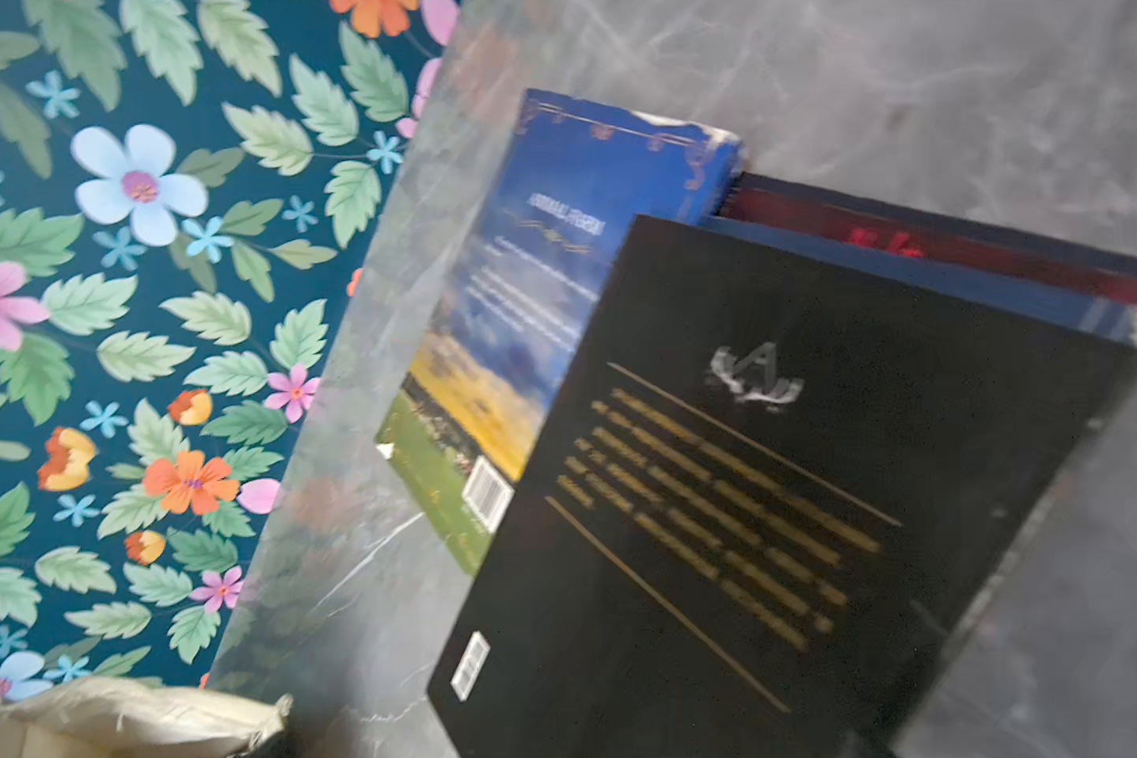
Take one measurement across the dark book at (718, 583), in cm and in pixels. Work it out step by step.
True size ≈ 14.4 cm
Edge pixels: (517, 494), (932, 679)
Apparent size = √((932 − 517)² + (679 − 494)²) = 454 px
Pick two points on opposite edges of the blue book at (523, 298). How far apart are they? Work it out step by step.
True size ≈ 20.9 cm
Edge pixels: (404, 478), (645, 115)
Apparent size = √((645 − 404)² + (478 − 115)²) = 436 px
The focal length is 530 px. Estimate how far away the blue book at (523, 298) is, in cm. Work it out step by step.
Depth = focal length × true size / apparent size = 530 × 20.9 / 436 = 25.4 cm
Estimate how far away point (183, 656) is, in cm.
64.3
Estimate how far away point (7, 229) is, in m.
0.411
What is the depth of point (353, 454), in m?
0.453
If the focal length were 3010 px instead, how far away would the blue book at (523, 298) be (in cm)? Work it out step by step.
Depth = focal length × true size / apparent size = 3010 × 20.9 / 436 = 144.3 cm
